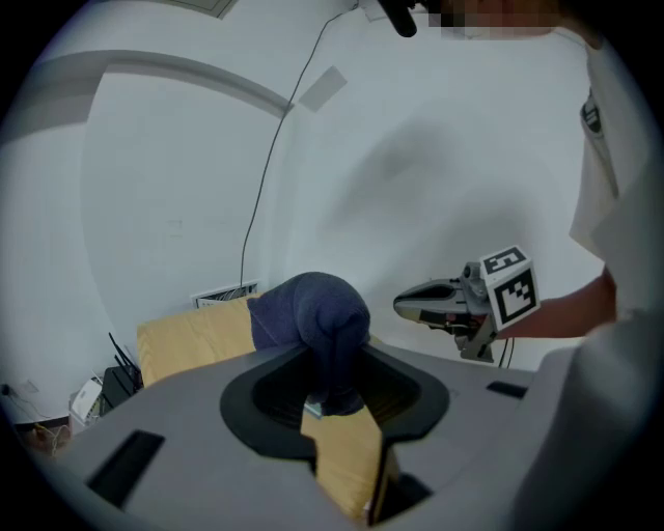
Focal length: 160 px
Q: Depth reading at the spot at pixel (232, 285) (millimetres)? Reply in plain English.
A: From the lens, the spot at pixel (232, 285) is about 639 mm away.
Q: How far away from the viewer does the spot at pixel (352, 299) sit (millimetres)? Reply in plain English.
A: The distance from the camera to the spot at pixel (352, 299) is 97 mm.
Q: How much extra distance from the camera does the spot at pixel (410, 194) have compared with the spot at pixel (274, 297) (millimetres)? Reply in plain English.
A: The depth offset of the spot at pixel (410, 194) relative to the spot at pixel (274, 297) is 293 mm.
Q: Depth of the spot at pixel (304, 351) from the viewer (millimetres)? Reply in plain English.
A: Looking through the camera, the spot at pixel (304, 351) is about 83 mm away.
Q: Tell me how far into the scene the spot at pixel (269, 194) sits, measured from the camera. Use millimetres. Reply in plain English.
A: The scene depth at the spot at pixel (269, 194) is 605 mm.
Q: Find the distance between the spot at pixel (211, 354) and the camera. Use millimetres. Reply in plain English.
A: Relative to the camera, the spot at pixel (211, 354) sits at a depth of 299 mm.
